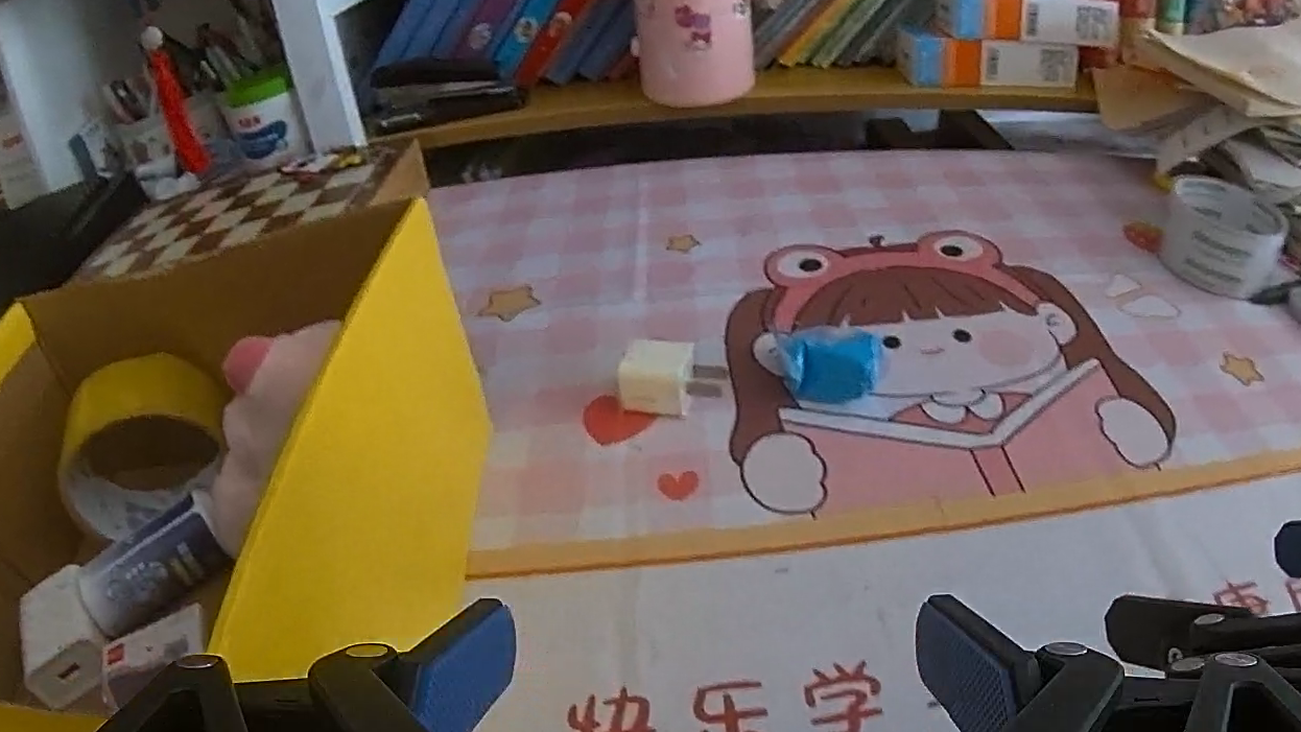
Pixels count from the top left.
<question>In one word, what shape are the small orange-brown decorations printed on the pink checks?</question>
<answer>Stars</answer>
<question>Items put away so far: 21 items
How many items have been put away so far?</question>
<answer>21 items</answer>
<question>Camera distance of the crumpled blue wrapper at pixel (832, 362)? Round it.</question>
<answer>33 cm</answer>
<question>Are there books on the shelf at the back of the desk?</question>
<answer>Yes, there are.</answer>
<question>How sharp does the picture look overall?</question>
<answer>It looks somewhat soft and grainy, though the main objects are still easy to make out.</answer>
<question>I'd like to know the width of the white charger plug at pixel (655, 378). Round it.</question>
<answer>3 cm</answer>
